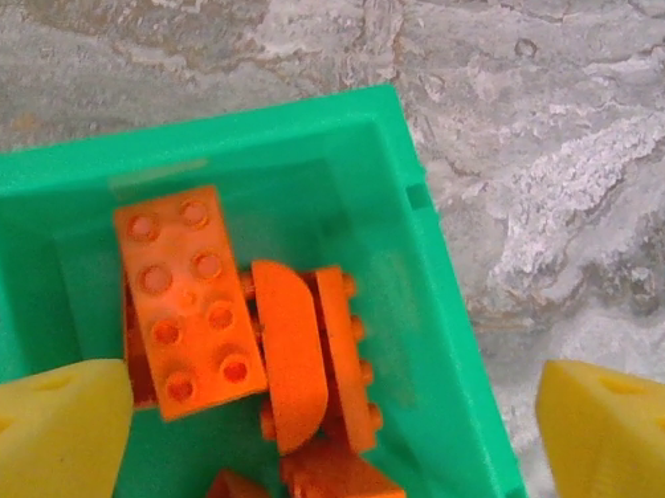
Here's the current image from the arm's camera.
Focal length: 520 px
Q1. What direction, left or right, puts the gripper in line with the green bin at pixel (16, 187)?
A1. left

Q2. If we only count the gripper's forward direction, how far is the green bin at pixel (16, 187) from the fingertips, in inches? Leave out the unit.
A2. 1.5

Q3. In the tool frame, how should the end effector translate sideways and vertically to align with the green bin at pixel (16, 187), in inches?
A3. left 2.9 / up 0.9

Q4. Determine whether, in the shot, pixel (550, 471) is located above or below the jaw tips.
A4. below

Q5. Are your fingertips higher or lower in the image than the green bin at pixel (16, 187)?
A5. lower

